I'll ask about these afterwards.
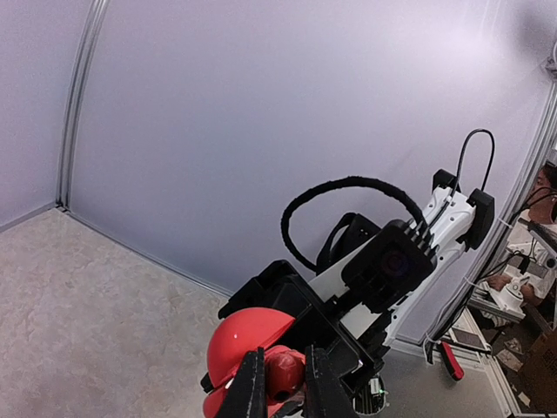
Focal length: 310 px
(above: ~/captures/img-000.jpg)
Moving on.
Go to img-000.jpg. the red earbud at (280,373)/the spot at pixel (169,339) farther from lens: the spot at pixel (169,339)
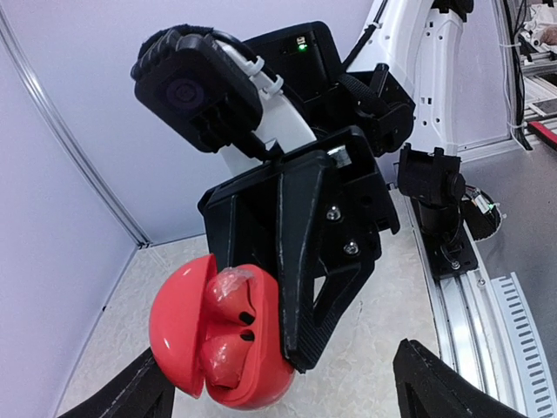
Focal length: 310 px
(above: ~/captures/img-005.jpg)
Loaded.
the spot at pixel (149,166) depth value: 0.713 m
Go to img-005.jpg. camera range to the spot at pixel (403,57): 0.251 m
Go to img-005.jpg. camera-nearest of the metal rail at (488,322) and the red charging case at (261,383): the red charging case
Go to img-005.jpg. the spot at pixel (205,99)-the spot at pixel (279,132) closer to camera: the spot at pixel (205,99)
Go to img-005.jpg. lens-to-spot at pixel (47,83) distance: 0.584 m
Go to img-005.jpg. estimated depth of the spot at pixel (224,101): 0.113 m
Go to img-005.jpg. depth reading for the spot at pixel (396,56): 0.246 m
